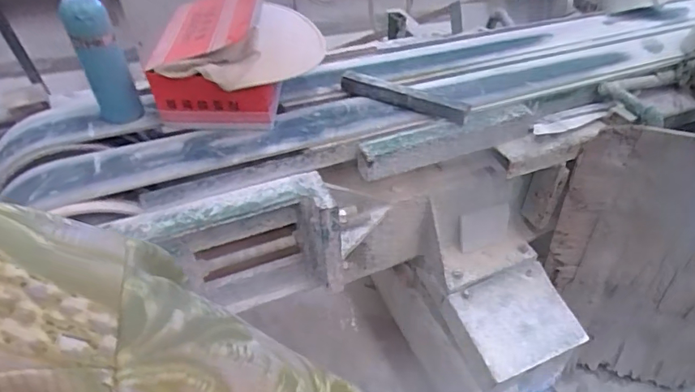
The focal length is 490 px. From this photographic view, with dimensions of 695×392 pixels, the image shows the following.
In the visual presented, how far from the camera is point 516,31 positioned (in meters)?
1.34

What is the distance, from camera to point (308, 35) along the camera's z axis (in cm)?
102.6

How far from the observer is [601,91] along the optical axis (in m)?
1.09

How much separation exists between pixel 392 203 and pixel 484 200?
0.29 m

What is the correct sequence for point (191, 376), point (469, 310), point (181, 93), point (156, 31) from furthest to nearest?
point (156, 31) > point (469, 310) > point (181, 93) > point (191, 376)

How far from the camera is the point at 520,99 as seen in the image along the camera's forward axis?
3.439ft

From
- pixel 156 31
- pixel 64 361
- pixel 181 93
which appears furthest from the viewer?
pixel 156 31

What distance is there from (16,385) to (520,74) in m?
1.16

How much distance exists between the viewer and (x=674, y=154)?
93.3 centimetres

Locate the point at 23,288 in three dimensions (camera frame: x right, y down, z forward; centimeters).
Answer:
(-7.5, 2.2, 12.9)

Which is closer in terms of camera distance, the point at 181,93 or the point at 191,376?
the point at 191,376

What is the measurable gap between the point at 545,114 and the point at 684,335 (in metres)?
0.73

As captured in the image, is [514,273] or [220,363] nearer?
[220,363]

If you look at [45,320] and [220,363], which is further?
[220,363]

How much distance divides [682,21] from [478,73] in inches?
30.36

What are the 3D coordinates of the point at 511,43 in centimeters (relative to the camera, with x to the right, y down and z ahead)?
(43.0, -39.5, 125.8)

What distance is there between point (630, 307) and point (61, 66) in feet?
8.47

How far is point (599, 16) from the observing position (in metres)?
1.41

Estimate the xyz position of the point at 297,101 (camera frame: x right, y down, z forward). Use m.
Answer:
(-0.092, -0.187, 1.039)

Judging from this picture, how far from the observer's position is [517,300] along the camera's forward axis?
109.0cm

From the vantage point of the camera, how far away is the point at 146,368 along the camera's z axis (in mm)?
133

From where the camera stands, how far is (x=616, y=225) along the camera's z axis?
1.08m

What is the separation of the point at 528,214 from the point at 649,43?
61.2 cm
